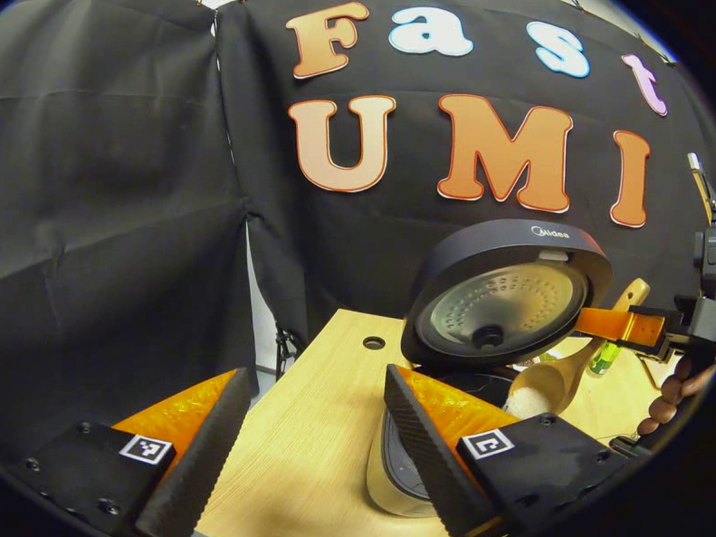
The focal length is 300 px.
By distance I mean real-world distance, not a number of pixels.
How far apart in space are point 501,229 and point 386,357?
53.2 cm

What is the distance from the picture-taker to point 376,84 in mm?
642

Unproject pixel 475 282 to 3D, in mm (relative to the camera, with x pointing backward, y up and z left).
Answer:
(-270, -16, -117)

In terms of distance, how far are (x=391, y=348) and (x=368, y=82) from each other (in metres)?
0.806

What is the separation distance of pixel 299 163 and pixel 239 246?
15.61 inches

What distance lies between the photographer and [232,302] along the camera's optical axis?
98.4 cm

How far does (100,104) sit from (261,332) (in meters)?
1.158

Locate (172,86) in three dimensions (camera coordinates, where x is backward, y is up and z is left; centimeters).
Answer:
(-52.0, 57.4, 48.6)

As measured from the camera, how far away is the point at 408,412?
0.363ft

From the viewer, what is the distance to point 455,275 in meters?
0.240

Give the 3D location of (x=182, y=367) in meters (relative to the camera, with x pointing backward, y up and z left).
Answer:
(-0.750, -0.373, 0.541)

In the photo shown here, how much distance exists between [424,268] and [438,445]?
0.207 meters

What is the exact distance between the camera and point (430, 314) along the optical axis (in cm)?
31.2

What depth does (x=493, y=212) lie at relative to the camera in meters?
0.674

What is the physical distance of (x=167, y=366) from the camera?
2.246 feet

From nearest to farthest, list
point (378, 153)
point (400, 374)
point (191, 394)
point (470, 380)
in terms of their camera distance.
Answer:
point (191, 394) < point (400, 374) < point (470, 380) < point (378, 153)

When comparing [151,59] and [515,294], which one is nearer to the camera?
[515,294]

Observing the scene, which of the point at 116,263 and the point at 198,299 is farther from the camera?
the point at 198,299

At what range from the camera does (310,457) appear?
0.370 m

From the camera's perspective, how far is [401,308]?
0.915 m

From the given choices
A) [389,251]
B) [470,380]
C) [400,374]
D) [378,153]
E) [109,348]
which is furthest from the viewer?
[389,251]

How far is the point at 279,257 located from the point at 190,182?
0.459 metres

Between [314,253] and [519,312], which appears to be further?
[314,253]
